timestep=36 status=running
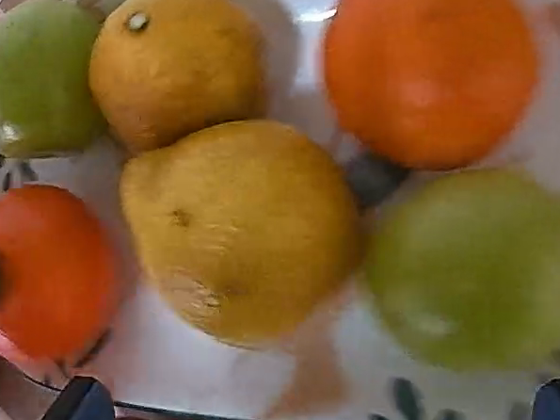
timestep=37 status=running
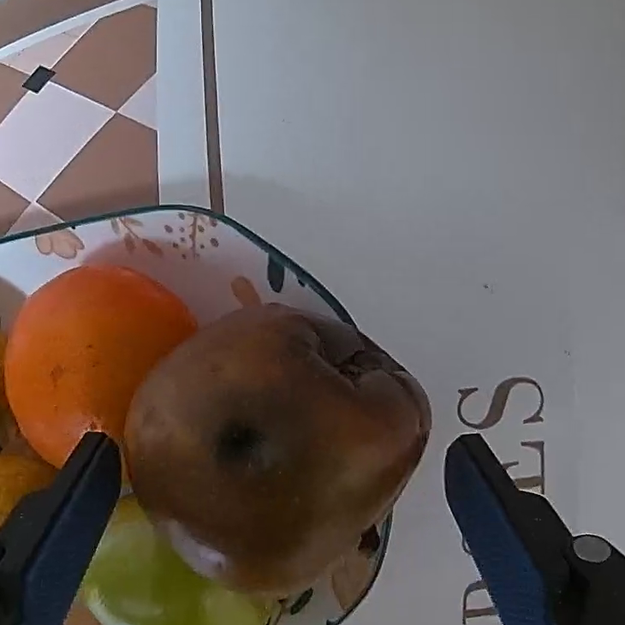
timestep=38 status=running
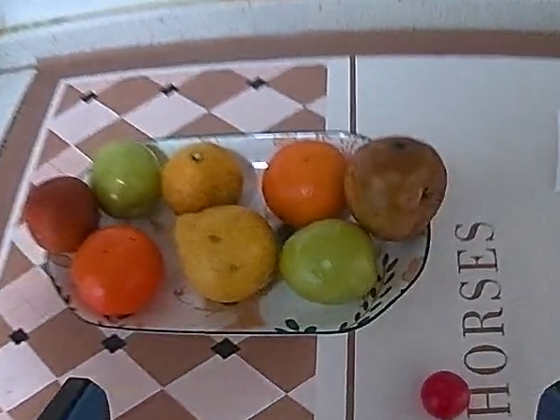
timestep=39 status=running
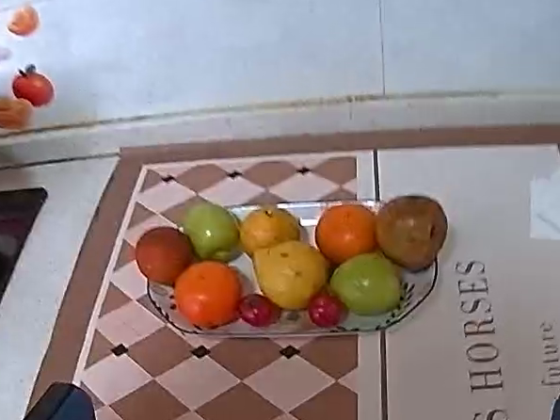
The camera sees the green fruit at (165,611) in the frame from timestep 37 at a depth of twelve centimetres.
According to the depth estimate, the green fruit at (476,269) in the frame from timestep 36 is thirteen centimetres from the camera.
